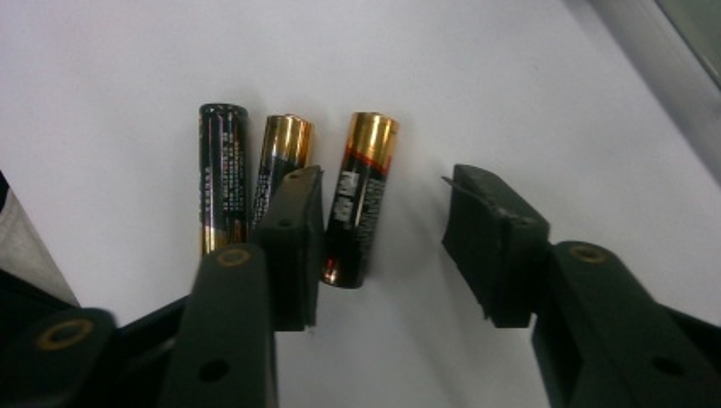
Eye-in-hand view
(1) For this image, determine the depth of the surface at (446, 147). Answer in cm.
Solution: Approximately 11.3 cm.
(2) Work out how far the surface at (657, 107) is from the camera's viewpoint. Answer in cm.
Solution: Approximately 10.6 cm.
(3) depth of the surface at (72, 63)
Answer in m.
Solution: Approximately 0.126 m.
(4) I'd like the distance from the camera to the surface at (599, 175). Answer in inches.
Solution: Approximately 4.3 in.
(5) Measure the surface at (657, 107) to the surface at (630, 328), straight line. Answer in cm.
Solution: Approximately 8.4 cm.
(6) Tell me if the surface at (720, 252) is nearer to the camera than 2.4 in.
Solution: No.
